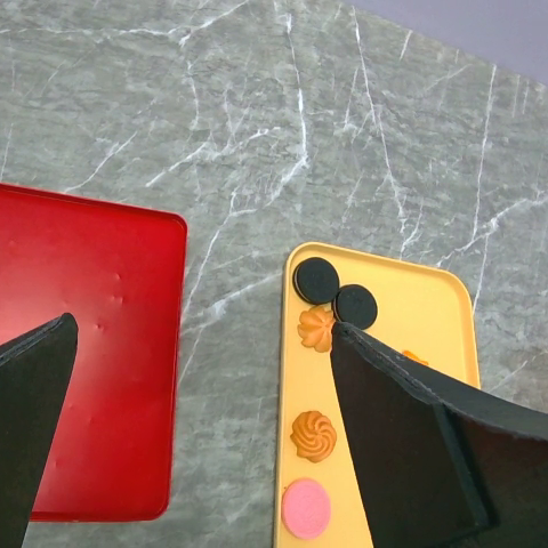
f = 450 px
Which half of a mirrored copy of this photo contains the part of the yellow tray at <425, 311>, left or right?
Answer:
Left.
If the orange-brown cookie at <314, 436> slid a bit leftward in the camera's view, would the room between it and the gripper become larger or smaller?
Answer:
Smaller.
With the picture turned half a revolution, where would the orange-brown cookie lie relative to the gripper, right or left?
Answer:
Left.
